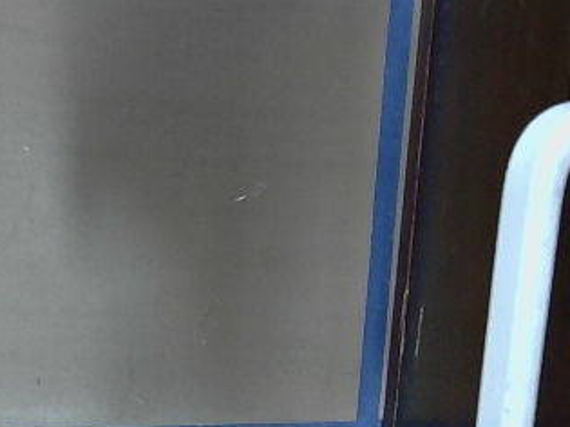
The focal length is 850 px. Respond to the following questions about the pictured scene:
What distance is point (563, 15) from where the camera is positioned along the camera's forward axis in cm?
22.9

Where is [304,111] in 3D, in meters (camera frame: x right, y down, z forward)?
(0.008, -0.040, 0.335)

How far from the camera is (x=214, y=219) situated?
33.5 centimetres

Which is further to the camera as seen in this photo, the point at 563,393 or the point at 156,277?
the point at 156,277

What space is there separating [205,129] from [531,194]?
17.7 centimetres

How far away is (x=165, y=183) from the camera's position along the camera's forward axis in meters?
0.329

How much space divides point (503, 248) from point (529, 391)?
3.1cm

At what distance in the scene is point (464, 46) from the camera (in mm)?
297

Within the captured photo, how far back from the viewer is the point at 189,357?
341mm

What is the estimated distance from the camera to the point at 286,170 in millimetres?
337

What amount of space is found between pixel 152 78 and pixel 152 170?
0.034 m

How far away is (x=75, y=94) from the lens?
31.9 centimetres

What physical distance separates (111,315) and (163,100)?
8.6 centimetres

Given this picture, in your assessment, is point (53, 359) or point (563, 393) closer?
point (563, 393)

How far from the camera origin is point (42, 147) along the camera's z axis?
319mm

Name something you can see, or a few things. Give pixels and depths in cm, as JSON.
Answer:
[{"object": "white handle", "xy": [500, 420], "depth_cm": 17.9}]

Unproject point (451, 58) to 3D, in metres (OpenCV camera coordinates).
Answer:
(0.060, -0.056, 0.308)

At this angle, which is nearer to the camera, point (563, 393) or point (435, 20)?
point (563, 393)
